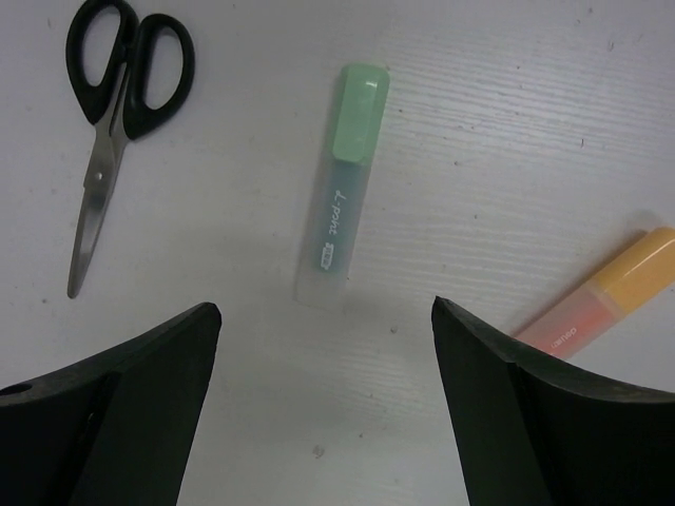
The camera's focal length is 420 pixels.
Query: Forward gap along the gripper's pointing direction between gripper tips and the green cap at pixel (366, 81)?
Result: approximately 10.2 centimetres
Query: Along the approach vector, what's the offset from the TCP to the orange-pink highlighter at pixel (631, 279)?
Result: approximately 3.2 centimetres
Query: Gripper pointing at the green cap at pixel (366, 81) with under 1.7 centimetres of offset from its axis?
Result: no
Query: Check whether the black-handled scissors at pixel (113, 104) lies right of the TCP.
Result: no
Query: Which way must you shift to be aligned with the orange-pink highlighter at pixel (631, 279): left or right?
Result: right
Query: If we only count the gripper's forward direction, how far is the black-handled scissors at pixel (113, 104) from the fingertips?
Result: approximately 11.3 centimetres
